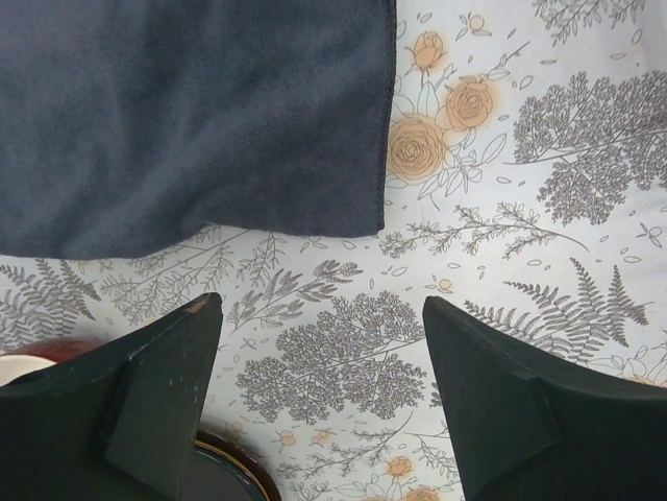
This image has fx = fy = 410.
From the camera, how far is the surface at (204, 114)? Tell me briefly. Relative to the camera, the surface at (204, 114) sits at a depth of 25.0 centimeters.
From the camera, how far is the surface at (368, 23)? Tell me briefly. Relative to the camera, the surface at (368, 23) sits at a depth of 22.4 centimeters.
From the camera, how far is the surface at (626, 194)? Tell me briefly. Relative to the camera, the surface at (626, 194) sits at a depth of 24.7 centimeters.
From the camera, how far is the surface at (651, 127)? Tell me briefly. Relative to the camera, the surface at (651, 127) sits at a depth of 23.5 centimeters.
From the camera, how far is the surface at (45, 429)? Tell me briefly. Relative to the camera, the surface at (45, 429) sits at a depth of 5.7 centimeters.
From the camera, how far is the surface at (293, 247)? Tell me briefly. Relative to the camera, the surface at (293, 247) sits at a depth of 28.2 centimeters.
